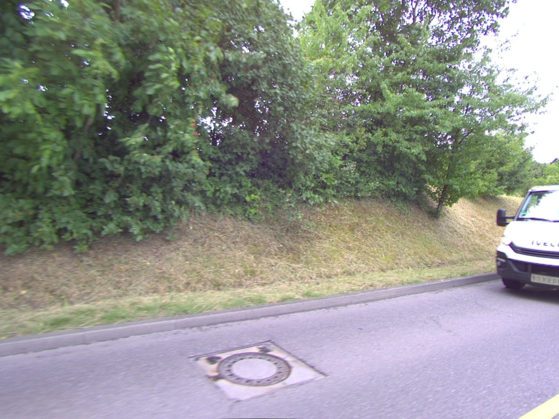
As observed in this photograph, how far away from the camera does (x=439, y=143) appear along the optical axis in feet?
40.6

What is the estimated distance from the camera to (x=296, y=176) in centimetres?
862

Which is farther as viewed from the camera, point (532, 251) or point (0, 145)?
point (532, 251)

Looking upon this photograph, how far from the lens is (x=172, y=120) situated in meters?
5.33

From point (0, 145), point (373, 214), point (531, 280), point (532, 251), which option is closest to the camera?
point (0, 145)

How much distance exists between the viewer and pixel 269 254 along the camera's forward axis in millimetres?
7344

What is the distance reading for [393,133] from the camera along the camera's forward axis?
399 inches

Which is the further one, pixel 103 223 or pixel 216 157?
pixel 216 157

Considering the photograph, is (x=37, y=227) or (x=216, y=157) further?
(x=216, y=157)

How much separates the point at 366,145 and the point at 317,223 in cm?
324

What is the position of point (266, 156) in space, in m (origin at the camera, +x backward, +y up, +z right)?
(-10.00, 1.49, -0.39)

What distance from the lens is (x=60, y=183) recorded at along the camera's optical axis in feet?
15.6

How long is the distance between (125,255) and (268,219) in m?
3.52

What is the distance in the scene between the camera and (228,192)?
7.07 metres

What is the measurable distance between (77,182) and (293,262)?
449 centimetres

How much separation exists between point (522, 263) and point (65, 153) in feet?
28.5

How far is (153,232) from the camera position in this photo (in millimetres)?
5989

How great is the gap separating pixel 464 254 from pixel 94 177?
33.8ft

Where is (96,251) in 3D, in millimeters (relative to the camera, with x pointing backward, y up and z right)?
(-5645, -675, -3092)

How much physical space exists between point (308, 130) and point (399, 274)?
3570 millimetres

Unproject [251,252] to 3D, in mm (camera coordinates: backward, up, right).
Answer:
(-7250, -879, -606)

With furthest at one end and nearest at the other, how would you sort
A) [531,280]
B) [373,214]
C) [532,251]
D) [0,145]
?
[373,214] → [531,280] → [532,251] → [0,145]

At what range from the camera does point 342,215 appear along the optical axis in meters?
9.79
